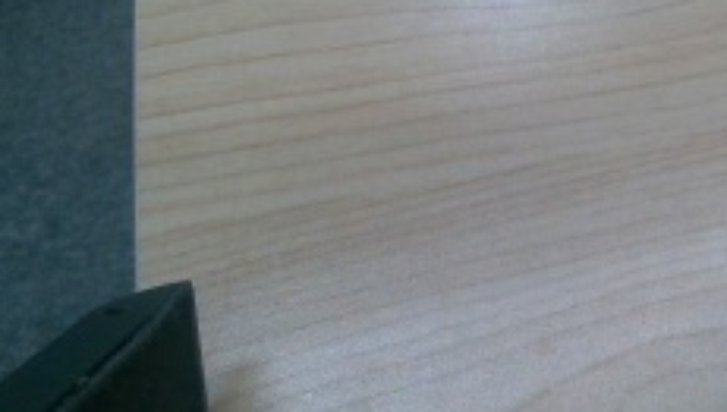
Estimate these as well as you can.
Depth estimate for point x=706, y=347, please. Point x=706, y=347 appears at a camera distance of 9.5 cm.
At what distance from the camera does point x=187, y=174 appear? In this image, the depth of point x=187, y=174 is roughly 12.5 cm.
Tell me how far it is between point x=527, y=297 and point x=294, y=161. The 3D distance between point x=527, y=297 and point x=294, y=161 comes to 4.7 cm.
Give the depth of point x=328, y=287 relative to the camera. The image puts point x=328, y=287 at a depth of 10.9 cm.
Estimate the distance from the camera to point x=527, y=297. Measured from the camera, point x=527, y=297 is 10.4 cm away.
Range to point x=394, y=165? Point x=394, y=165 sits 12.1 cm from the camera.
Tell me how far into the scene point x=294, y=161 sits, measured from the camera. Seen from the camera, point x=294, y=161 lies at a depth of 12.4 cm.
